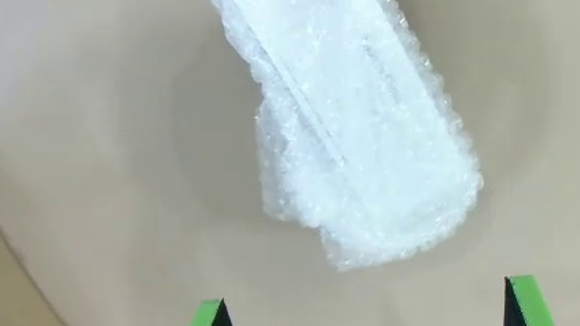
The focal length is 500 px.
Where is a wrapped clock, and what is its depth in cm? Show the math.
Location: (349, 146)
Opposite edges: (256, 124), (419, 48)
Size in pixels = sqrt((419 - 256)^2 + (124 - 48)^2) = 180 px
Actual size: about 7.6 cm
Depth = focal length * actual size / size in pixels = 500 * 7.6 / 180 = 21.1 cm
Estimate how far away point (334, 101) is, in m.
0.189
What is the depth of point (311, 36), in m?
0.178
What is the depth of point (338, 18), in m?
0.178
